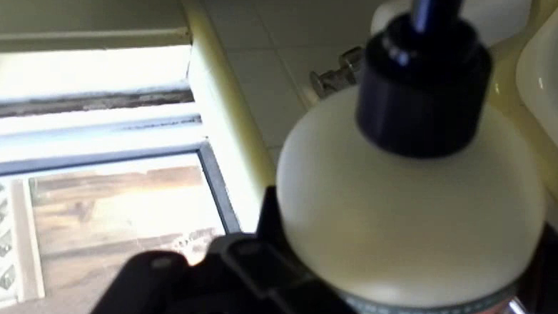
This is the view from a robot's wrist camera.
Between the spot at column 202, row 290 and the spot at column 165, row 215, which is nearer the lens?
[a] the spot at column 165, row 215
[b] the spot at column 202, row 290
[b] the spot at column 202, row 290
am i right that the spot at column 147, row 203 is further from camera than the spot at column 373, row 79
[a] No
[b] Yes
[b] Yes
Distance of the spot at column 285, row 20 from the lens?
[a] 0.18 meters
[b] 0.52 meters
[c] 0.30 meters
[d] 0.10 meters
[b] 0.52 meters
